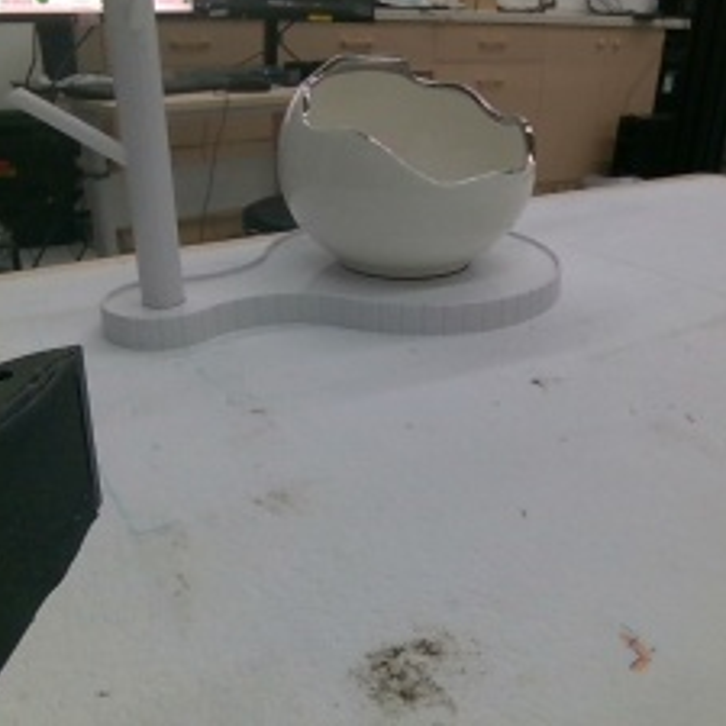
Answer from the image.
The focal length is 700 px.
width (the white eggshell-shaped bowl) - 0.126 m
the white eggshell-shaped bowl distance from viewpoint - 0.326 m
